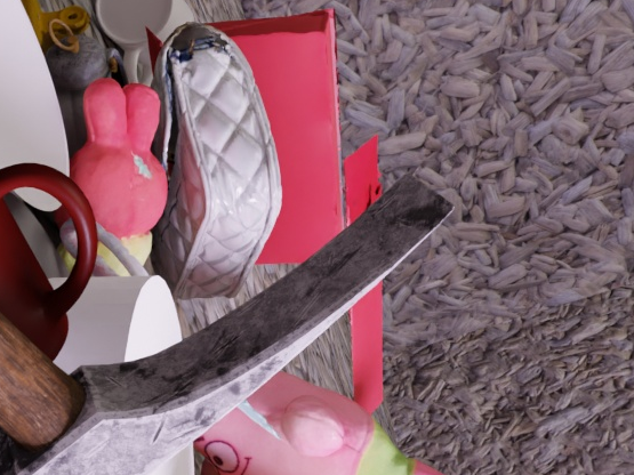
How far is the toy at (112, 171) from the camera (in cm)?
63.8
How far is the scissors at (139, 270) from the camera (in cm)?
59.8
